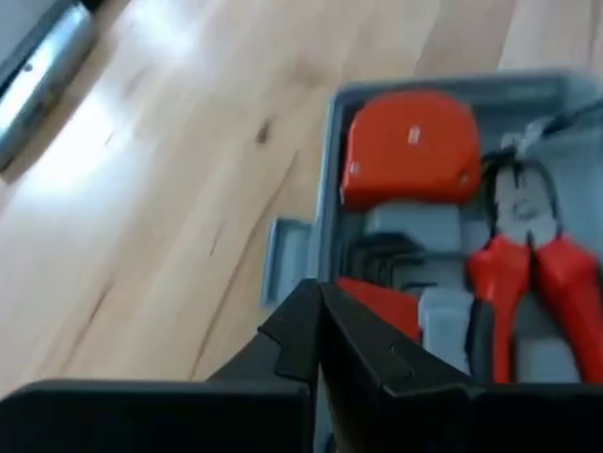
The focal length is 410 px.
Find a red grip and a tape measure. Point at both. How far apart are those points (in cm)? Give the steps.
Red grip: pixel (568, 282), depth ≈ 15.3 cm
Tape measure: pixel (415, 140), depth ≈ 17.9 cm
Gap across the image ≈ 7.8 cm
Depth gap = 17.9 - 15.3 = 2.6 cm
Straight-line distance = √(gap across the image² + depth gap²) = √(7.8² + 2.6²) = 8.2 cm
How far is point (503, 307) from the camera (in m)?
0.157
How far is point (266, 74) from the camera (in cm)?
26.3
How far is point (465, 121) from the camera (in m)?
0.178
